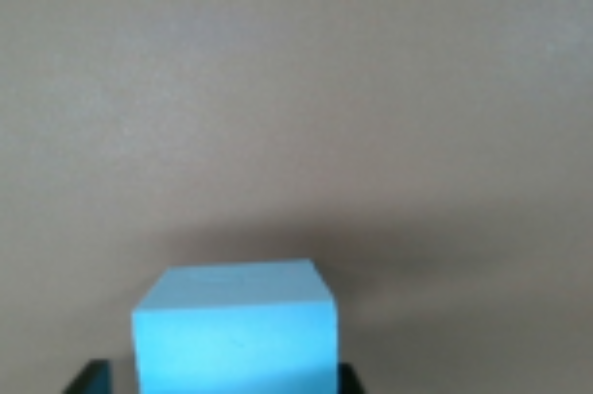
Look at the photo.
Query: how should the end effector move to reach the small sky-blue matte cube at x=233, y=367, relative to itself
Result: 0.005 m right; 0.022 m up; 0.039 m back.
